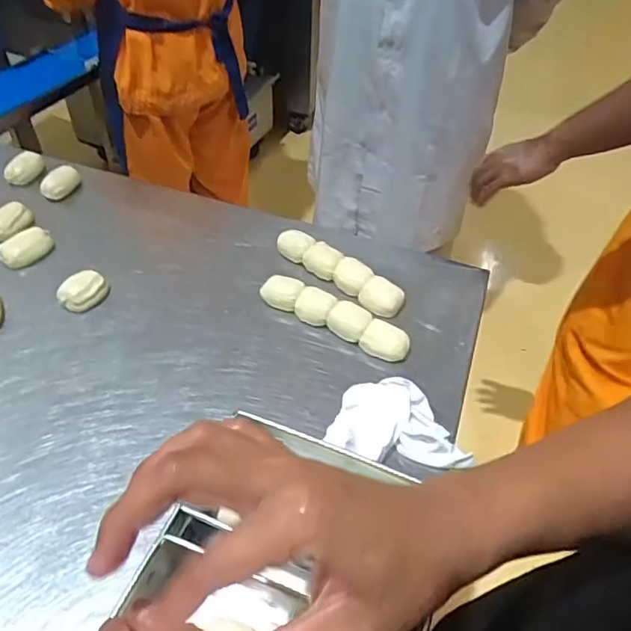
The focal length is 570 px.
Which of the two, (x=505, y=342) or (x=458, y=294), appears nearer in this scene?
(x=458, y=294)

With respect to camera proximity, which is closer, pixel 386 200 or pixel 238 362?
pixel 238 362

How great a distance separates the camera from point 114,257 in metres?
0.794

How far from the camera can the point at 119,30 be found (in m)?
1.162

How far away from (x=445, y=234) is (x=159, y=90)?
0.736 metres

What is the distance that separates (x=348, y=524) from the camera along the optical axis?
0.221 meters

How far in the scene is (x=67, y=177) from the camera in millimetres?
860

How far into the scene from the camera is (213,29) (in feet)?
4.099

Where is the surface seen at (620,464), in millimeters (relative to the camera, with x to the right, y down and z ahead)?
(164, 80, 307)

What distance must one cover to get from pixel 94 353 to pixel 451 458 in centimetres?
42.7

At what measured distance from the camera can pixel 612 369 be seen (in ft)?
3.517

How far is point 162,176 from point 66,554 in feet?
3.672

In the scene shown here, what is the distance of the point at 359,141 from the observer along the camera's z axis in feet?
3.957

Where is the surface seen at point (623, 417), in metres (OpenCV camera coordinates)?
(0.186, 0.062, 0.345)

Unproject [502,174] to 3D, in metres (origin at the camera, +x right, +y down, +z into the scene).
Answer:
(0.278, -0.209, 0.847)

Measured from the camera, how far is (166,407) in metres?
0.632

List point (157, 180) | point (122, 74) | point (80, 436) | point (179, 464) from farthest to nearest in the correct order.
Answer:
1. point (157, 180)
2. point (122, 74)
3. point (80, 436)
4. point (179, 464)

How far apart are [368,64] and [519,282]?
122.4cm

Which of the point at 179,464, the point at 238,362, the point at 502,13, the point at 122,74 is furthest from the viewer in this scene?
the point at 122,74

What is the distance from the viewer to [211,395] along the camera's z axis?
2.102ft

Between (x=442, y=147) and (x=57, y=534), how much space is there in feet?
3.339

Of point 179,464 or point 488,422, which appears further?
point 488,422

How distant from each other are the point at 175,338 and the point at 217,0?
36.67 inches
